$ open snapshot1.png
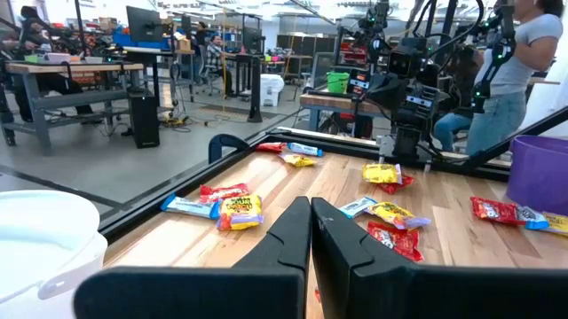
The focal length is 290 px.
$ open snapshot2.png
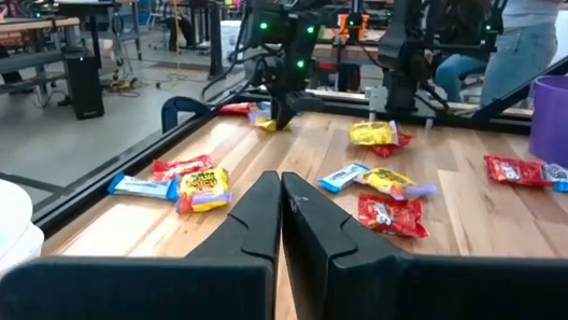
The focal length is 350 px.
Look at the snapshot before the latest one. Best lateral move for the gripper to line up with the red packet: right.
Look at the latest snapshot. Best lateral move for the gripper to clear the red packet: left.
